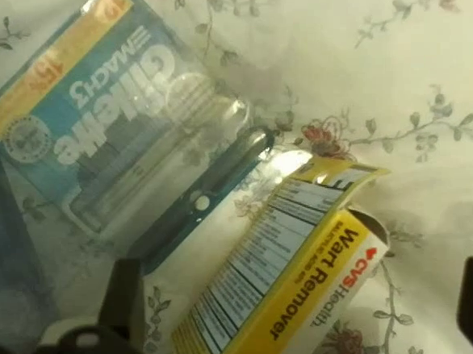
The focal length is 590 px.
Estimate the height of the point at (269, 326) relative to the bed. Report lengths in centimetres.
7.3
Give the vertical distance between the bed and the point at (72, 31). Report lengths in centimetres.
3.6
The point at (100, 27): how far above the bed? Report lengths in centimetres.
3.5
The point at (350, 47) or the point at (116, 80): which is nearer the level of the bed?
point at (350, 47)
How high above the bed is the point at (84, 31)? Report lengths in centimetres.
3.6
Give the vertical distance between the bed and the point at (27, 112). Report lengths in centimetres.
3.6
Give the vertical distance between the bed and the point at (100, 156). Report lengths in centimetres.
3.3
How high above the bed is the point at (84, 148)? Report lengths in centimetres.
3.3
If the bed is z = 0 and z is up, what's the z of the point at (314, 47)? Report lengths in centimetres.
0.0
